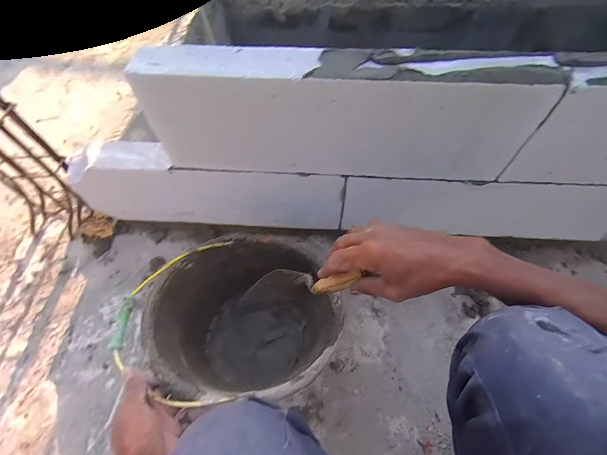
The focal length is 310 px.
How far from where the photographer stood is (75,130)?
966 mm

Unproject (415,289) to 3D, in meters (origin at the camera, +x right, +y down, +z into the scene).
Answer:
(0.116, 0.063, 0.320)

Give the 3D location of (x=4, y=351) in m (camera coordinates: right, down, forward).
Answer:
(-0.630, 0.262, 0.653)

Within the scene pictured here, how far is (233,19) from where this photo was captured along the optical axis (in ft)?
5.863

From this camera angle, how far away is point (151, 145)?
0.634 metres

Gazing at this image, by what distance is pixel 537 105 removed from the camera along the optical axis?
1.403 feet

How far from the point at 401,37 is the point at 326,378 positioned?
179.6cm

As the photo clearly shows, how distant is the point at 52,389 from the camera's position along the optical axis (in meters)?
0.615

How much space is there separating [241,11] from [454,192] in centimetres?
175.3

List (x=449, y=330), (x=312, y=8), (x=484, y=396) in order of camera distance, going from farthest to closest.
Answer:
(x=312, y=8)
(x=449, y=330)
(x=484, y=396)

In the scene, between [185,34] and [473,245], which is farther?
[185,34]

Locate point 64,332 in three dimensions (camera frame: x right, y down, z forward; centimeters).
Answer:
(-51.9, 22.8, 67.5)

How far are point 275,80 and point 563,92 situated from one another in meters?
0.379

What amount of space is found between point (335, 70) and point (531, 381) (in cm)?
40.2

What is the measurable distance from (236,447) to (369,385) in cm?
42.5

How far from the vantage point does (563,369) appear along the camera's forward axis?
22.0cm

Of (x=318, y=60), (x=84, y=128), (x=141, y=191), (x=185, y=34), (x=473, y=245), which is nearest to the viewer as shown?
(x=473, y=245)

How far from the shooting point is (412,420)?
0.568m

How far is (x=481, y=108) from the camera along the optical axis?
0.440 m

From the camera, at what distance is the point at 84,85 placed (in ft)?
3.499

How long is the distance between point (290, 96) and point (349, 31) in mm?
1683

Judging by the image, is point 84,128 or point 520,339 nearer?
point 520,339

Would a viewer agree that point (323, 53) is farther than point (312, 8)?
No
